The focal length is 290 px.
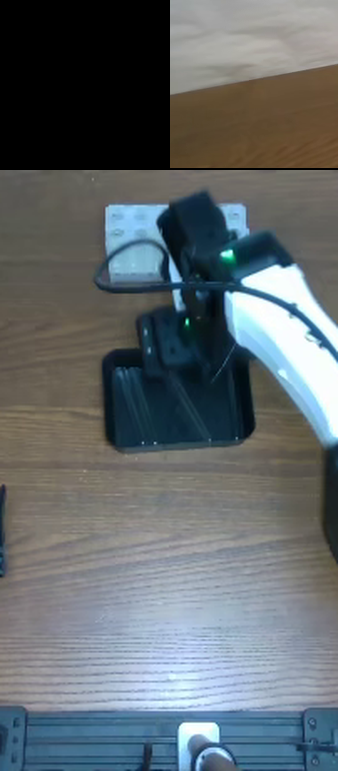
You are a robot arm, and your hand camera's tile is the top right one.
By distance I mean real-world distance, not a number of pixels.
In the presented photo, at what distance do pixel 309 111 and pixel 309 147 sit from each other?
0.320ft

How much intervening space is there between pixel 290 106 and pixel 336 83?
0.111 m

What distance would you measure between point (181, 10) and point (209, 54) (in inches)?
3.81

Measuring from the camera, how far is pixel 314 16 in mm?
591

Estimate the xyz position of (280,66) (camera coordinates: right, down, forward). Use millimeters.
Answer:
(60, -39, 638)

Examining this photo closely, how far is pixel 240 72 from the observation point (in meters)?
0.647

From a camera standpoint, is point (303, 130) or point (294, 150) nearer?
point (294, 150)

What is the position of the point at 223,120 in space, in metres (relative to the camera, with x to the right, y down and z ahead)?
(-0.049, 0.063, 0.523)

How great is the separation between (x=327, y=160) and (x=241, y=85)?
31.5 cm

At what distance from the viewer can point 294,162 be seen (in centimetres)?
37.7

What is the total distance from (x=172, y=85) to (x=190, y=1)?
0.182 meters

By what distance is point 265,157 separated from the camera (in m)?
0.401

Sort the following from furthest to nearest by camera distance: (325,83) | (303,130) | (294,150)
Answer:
(325,83)
(303,130)
(294,150)

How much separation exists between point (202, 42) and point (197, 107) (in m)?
0.131

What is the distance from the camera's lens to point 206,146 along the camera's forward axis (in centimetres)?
46.4

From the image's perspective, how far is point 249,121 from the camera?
499 millimetres

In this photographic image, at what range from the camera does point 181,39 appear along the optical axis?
62.2 cm

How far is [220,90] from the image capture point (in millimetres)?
641

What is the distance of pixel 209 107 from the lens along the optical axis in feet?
1.897

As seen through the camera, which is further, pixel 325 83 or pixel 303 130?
pixel 325 83

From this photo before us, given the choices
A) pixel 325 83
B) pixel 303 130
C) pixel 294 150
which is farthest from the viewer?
pixel 325 83

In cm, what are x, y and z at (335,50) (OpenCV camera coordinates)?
(17.6, -7.5, 61.7)
